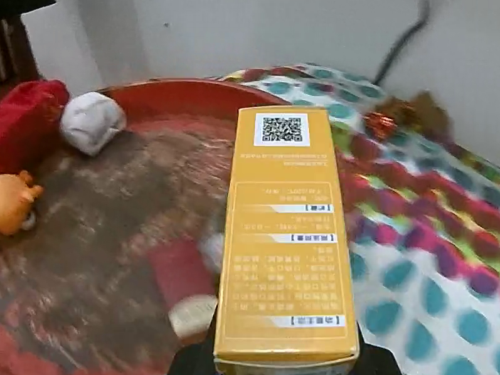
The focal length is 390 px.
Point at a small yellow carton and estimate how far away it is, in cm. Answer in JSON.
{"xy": [286, 328], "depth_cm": 7.9}
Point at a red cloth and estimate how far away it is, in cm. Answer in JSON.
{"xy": [21, 130], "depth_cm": 26.2}
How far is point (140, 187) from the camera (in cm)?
30.2
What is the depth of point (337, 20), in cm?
38.9
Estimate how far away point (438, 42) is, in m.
0.322
